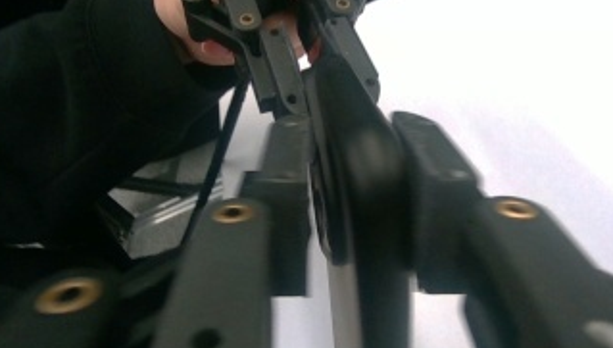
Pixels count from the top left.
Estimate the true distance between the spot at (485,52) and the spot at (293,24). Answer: About 22.3 centimetres.
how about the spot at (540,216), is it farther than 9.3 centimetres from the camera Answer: No.
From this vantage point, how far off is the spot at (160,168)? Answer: About 160.9 centimetres.
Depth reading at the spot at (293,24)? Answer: About 19.8 centimetres.
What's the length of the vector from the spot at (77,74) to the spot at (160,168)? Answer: About 138.8 centimetres.
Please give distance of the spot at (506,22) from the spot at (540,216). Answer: About 35.6 centimetres.
